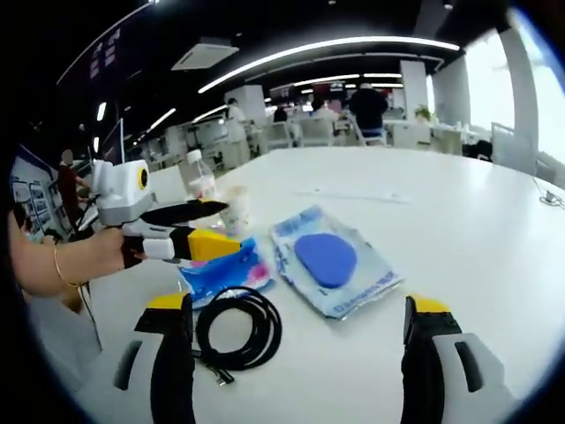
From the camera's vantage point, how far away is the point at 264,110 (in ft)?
16.266

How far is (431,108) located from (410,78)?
40.75 inches

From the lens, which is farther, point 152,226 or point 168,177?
point 168,177

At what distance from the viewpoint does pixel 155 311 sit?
0.066m

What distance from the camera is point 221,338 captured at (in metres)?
0.172

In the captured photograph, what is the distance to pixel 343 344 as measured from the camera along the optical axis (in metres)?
0.152

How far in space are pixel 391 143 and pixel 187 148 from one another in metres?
5.304

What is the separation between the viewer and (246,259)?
0.840ft

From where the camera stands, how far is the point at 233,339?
0.171 meters

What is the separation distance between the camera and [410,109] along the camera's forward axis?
12.882ft

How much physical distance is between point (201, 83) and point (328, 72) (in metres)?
3.760

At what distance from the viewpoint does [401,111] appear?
4.157 m

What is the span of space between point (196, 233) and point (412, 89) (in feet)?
19.713

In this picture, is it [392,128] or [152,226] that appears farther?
[392,128]

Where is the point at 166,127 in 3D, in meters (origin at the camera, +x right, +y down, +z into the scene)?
(-3.803, -2.608, 4.166)

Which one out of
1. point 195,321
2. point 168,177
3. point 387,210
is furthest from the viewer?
point 168,177

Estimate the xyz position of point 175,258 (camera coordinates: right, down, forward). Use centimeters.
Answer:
(-11.1, 4.1, 14.7)

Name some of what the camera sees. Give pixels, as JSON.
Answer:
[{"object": "black cable", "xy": [234, 329]}]
